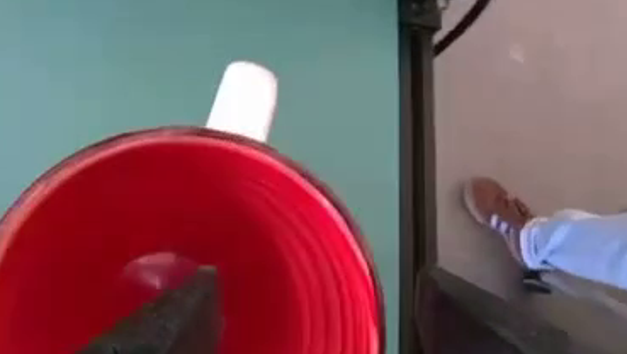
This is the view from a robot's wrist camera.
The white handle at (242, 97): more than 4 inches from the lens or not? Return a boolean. true
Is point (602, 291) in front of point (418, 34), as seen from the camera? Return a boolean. false
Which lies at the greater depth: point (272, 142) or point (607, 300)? point (607, 300)
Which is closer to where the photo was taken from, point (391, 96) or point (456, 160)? point (391, 96)
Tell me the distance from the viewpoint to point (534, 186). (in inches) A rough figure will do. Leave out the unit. 54
